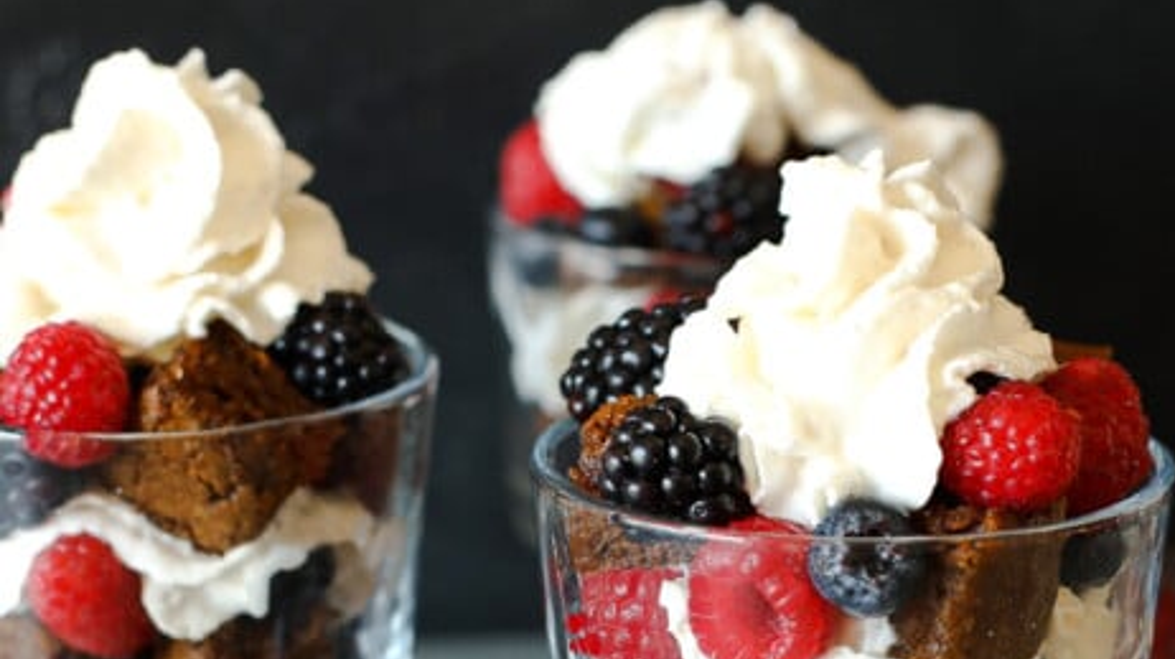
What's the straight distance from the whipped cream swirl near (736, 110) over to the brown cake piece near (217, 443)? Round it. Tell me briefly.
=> Looks like 17 centimeters.
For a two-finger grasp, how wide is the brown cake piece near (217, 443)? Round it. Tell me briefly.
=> Something like 3 centimeters.
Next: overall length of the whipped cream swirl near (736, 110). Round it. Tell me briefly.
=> Best guess, 8 centimeters.
